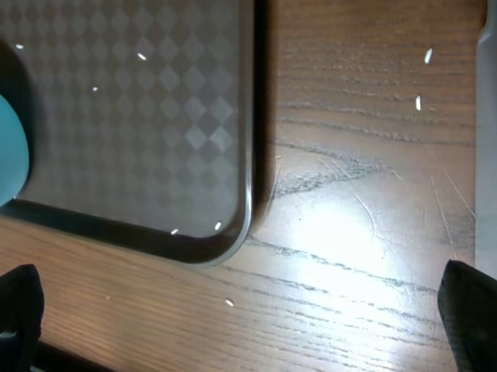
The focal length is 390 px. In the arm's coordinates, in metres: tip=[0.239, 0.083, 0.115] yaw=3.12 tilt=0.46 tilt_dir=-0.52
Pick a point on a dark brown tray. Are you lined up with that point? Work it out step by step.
Dark brown tray: pixel (120, 16)
Spot straight below the gripper: (341, 172)
Offset right in the picture ≈ -0.141 m
Offset up in the picture ≈ 0.086 m
Picture right, in the arm's axes = (cos(yaw), sin(yaw)) = (cos(3.12), sin(3.12)) = (-1.000, 0.022)
Picture up, in the arm's axes = (-sin(yaw), cos(yaw)) = (-0.022, -1.000)
Move = offset right * picture right + offset up * picture up = -0.141 * (-1.000, 0.022) + 0.086 * (-0.022, -1.000) = (0.139, -0.089) m
Target = tip + move = (0.239, 0.083) + (0.139, -0.089) = (0.378, -0.006) m
Length of the move = sqrt(0.139^2 + (-0.089)^2) = 0.165 m
Lined up (within 0.02 m)? 0.165 >= 0.02, so no
